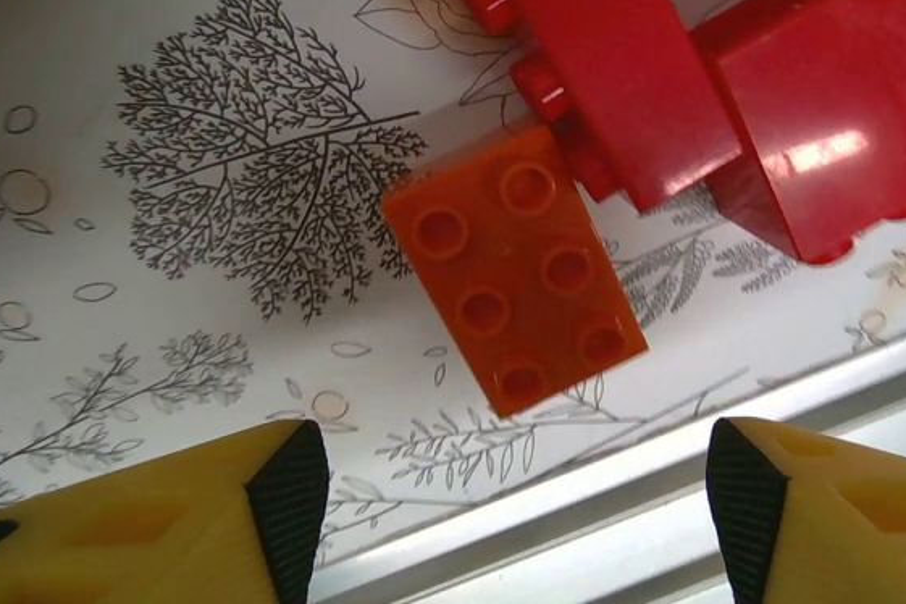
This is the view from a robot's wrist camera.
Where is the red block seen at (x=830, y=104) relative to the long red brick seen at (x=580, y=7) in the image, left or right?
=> Right
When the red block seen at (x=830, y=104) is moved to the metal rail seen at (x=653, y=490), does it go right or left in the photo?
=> Left
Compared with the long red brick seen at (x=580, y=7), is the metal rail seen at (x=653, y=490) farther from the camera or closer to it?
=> Farther
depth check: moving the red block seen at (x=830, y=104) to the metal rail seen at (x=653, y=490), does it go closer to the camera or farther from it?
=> Farther
